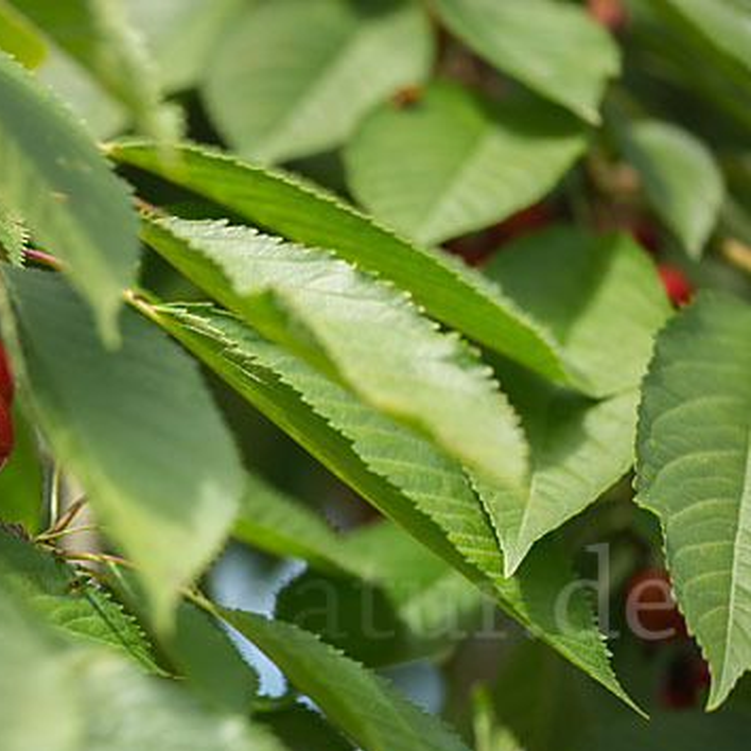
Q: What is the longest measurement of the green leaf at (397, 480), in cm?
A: Approximately 14 cm
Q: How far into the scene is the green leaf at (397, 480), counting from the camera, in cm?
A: Approximately 50 cm
